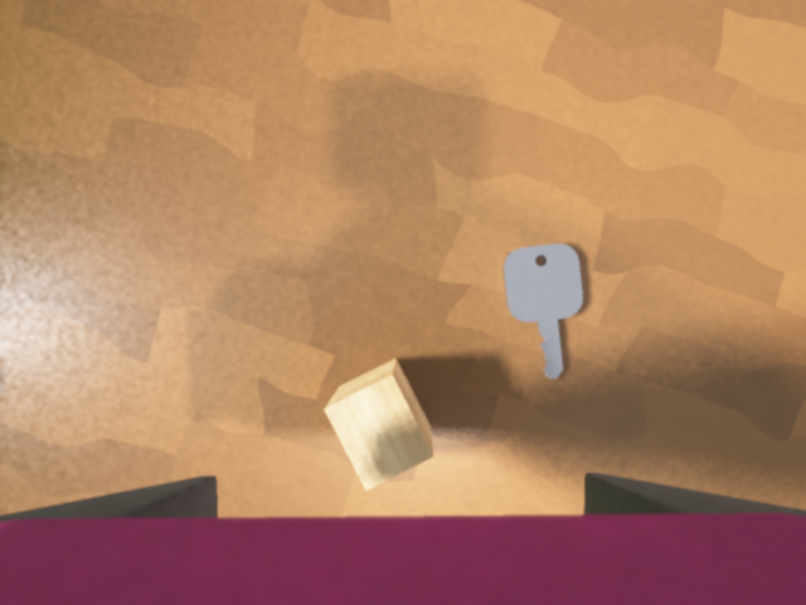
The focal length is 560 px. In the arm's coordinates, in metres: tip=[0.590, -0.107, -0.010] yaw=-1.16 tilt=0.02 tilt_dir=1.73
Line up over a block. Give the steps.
Block: pixel (380, 424)
Going straight down, the gripper lands at: (403, 458)
Error right in the image ≈ -0.007 m
Error up in the image ≈ 0.011 m
Image right, in the arm's axes = (cos(yaw), sin(yaw)) = (cos(-1.16), sin(-1.16)) = (0.399, -0.917)
Image up, in the arm's axes = (-sin(yaw), cos(yaw)) = (0.917, 0.399)
Move = error right × image right + error up × image up = -0.007 × (0.399, -0.917) + 0.011 × (0.917, 0.399) = (0.007, 0.011) m
Target = tip + move = (0.590, -0.107) + (0.007, 0.011) = (0.597, -0.096) m
Distance to move = √(0.007² + 0.011²) = 0.013 m
Lined up to begin with (within 0.02 m)? 0.013 < 0.02, so yes
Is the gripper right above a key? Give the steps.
Key: pixel (544, 294)
Going straight down, the gripper lands at: (403, 458)
Error right in the image ≈ 0.050 m
Error up in the image ≈ 0.049 m
Image right, in the arm's axes = (cos(yaw), sin(yaw)) = (cos(-1.16), sin(-1.16)) = (0.399, -0.917)
Image up, in the arm's axes = (-sin(yaw), cos(yaw)) = (0.917, 0.399)
Move = error right × image right + error up × image up = 0.050 × (0.399, -0.917) + 0.049 × (0.917, 0.399) = (0.065, -0.026) m
Target = tip + move = (0.590, -0.107) + (0.065, -0.026) = (0.655, -0.133) m
Distance to move = √(0.065² + (-0.026)²) = 0.070 m
Lined up (within 0.02 m)? 0.070 ≥ 0.02, so no
